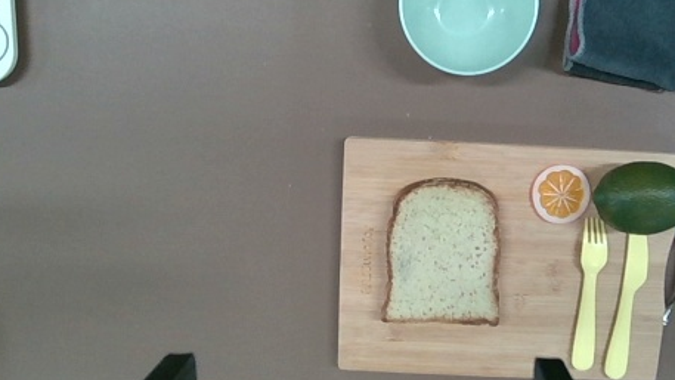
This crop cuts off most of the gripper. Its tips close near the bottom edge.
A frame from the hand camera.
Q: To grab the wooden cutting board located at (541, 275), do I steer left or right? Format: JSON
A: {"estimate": "right"}
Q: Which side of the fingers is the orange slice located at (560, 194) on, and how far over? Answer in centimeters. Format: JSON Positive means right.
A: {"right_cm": 16.0}
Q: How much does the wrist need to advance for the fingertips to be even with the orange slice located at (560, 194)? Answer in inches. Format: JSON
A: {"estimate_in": 15.1}
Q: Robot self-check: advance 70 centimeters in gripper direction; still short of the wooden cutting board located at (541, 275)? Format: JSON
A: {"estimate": false}
